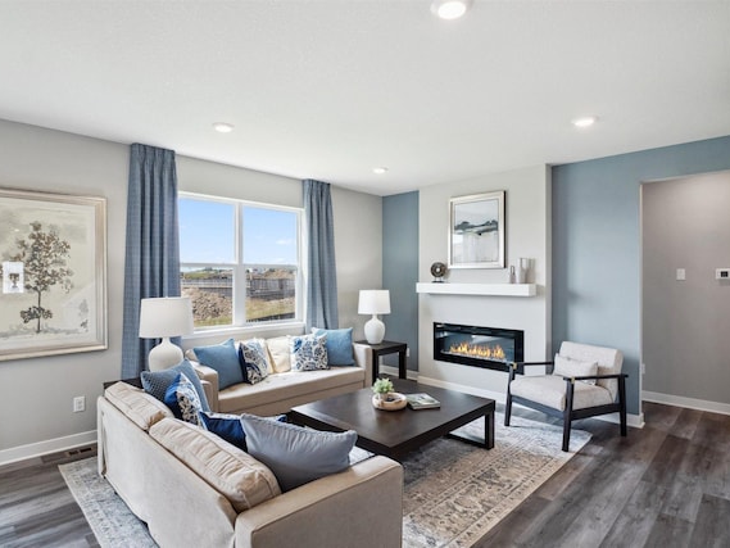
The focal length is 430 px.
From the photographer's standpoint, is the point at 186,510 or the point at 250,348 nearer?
the point at 186,510

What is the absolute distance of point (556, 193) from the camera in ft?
14.9

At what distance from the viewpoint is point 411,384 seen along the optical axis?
3.91 m

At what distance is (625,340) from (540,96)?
2600 millimetres

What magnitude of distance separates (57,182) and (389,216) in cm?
399

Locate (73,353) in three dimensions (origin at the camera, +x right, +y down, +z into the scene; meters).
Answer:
(-2.34, 0.64, 3.38)

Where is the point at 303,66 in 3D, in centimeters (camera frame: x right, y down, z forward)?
(-34, -114, 233)

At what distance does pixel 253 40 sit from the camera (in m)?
2.07

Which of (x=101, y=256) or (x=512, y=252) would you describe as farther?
(x=512, y=252)

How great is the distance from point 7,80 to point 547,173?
4471mm

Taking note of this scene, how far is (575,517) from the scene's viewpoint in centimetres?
249

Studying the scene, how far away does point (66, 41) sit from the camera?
206 cm

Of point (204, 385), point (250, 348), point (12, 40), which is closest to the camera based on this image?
point (12, 40)

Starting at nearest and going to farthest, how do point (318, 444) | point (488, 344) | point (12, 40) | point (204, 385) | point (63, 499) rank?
point (318, 444) → point (12, 40) → point (63, 499) → point (204, 385) → point (488, 344)

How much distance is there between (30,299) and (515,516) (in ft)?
12.1

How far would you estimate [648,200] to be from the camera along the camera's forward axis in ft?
15.7

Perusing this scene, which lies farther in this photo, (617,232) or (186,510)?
(617,232)

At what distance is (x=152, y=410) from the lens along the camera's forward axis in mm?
2179

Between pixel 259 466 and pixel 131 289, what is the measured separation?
265 cm

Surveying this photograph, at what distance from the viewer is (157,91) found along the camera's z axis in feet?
8.64

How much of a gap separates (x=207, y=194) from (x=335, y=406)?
2490 mm

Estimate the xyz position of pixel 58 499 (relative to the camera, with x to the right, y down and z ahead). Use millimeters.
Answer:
(-1910, 1408, 2618)

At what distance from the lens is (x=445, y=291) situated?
201 inches
